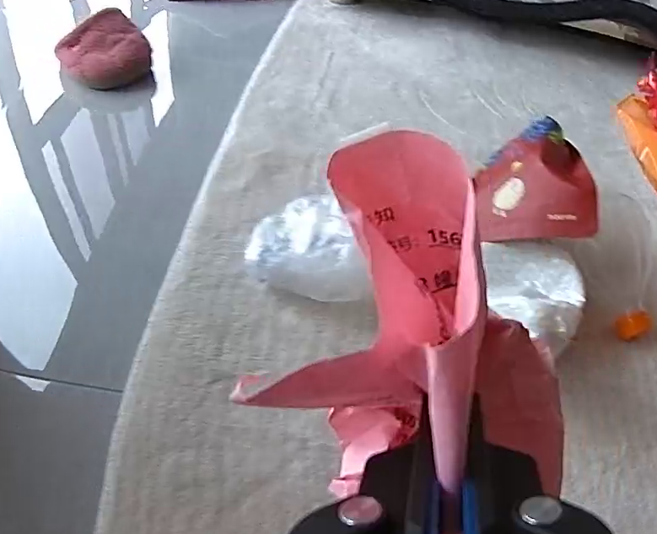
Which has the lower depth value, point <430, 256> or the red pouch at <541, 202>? point <430, 256>
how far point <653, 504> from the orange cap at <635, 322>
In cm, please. 14.8 cm
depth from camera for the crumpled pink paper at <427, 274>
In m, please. 0.123 m
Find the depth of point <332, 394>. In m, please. 0.144 m
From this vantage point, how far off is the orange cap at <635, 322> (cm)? 35.8 cm
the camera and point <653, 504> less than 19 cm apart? no
